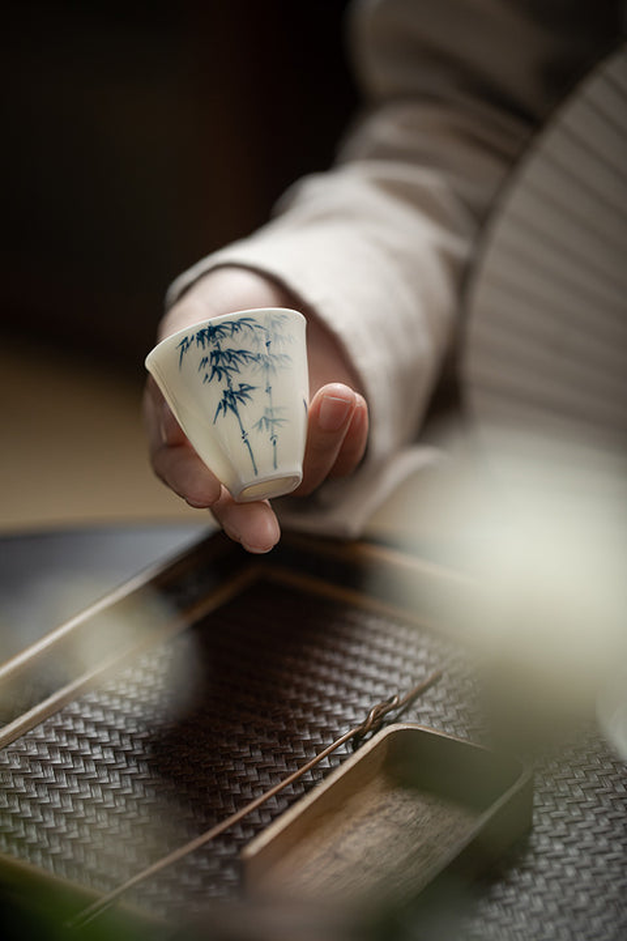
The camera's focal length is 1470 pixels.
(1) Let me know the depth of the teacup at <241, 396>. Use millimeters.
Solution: The teacup at <241, 396> is at a depth of 473 millimeters.
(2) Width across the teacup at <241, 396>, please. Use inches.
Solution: The real width of the teacup at <241, 396> is roughly 2.4 inches.
